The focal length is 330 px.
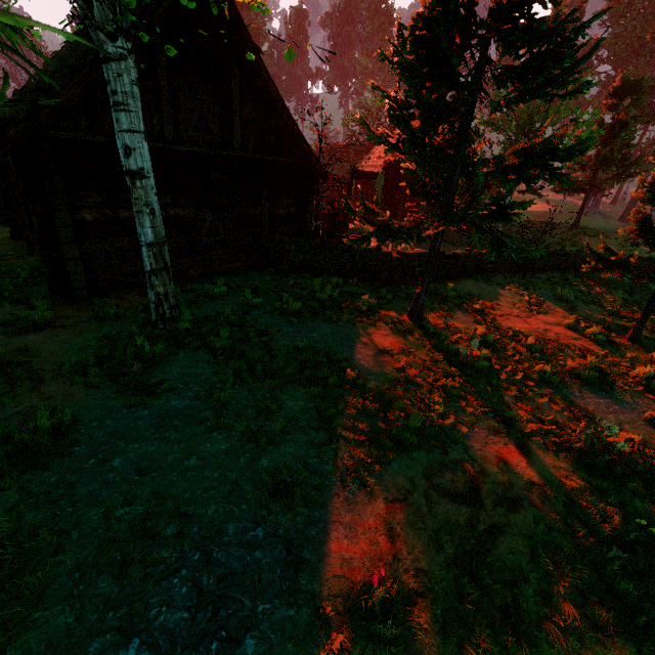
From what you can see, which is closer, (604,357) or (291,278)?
(604,357)

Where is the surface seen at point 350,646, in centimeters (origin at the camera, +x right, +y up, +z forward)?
(20, -281, 289)

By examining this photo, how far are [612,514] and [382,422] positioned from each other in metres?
3.25

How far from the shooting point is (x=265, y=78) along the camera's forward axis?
9.57m

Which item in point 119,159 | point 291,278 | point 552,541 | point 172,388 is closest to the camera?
point 552,541

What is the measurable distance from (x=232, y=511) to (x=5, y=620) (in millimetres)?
1877

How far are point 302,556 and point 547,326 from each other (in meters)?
9.64

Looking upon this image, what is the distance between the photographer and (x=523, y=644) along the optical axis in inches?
122

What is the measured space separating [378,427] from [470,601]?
92.0 inches

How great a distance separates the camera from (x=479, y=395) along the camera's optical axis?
639cm

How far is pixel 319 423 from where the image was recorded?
16.9 feet

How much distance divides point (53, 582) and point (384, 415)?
433cm

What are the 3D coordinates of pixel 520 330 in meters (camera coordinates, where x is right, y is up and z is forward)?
(5.54, -0.07, 9.41)

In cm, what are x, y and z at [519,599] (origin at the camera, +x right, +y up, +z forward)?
(206, -292, 352)

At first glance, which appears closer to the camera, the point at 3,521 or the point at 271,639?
the point at 271,639

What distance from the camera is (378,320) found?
28.6 feet

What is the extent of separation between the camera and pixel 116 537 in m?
3.29

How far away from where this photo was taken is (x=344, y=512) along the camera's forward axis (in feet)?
12.9

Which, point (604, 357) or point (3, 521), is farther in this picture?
point (604, 357)

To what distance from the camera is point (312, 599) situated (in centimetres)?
315

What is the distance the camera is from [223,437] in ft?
15.1

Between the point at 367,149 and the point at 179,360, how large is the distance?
126ft

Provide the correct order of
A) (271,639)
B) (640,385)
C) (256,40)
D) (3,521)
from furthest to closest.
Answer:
(256,40) > (640,385) > (3,521) > (271,639)
